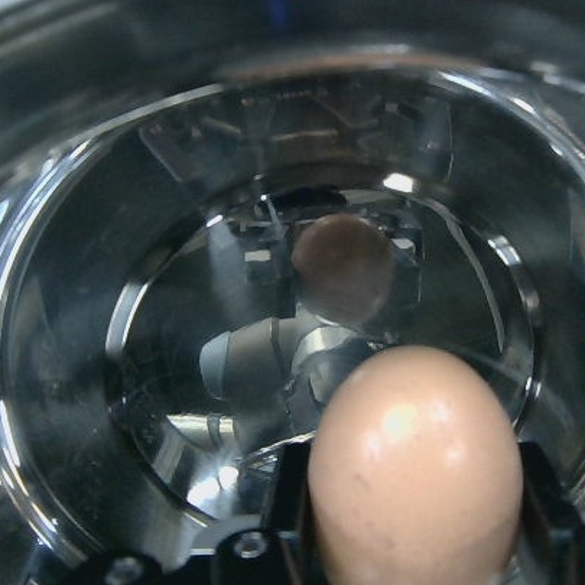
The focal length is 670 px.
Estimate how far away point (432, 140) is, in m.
0.18
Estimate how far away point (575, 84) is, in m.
0.11
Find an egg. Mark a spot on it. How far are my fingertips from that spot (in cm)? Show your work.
Where the fingertips would meet: pixel (408, 481), depth ≈ 16.0 cm
Egg: pixel (415, 470), depth ≈ 12.2 cm
Ahead = object depth − fingertip depth = 12.2 − 16.0 = -3.8 cm
Right of the fingertips ≈ -0.2 cm
Down from the fingertips ≈ -1.6 cm
Total distance = √(ahead² + right² + down²) = √((-3.8)² + (-0.2)² + (-1.6)²) = 4.1 cm
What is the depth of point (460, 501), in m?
0.12
